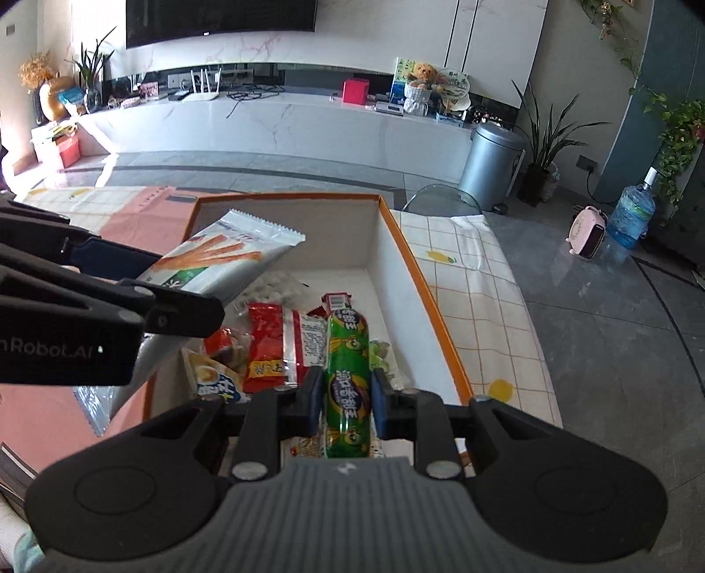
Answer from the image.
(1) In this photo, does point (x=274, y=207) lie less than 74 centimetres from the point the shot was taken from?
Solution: yes
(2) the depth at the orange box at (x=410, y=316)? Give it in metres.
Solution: I'd say 0.304 metres.
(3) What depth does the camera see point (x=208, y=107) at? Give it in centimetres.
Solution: Approximately 142.2 centimetres.
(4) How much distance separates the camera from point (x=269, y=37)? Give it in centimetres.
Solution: Roughly 133.6 centimetres from the viewpoint.
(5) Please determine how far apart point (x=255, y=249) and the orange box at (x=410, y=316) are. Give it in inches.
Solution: That's roughly 7.3 inches.
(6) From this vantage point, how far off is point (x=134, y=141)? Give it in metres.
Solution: I'd say 1.535 metres.
